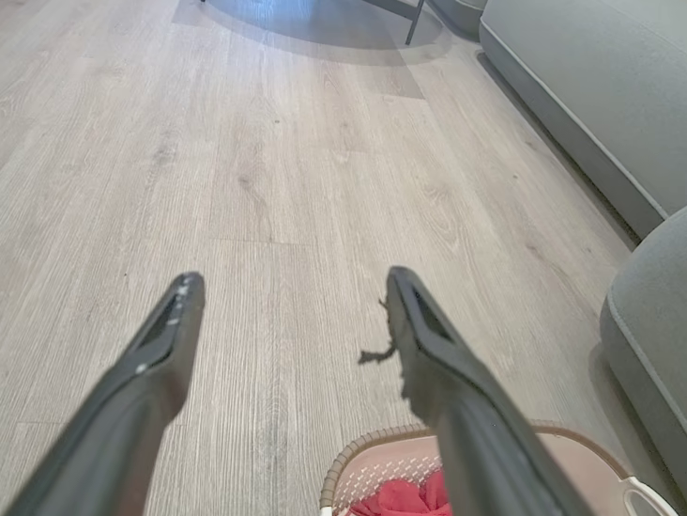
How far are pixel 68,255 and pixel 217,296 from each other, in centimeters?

Best guess: 23.0 cm.

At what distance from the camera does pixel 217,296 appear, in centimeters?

Maybe 65.6 cm.

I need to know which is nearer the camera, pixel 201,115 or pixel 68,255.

That would be pixel 68,255.

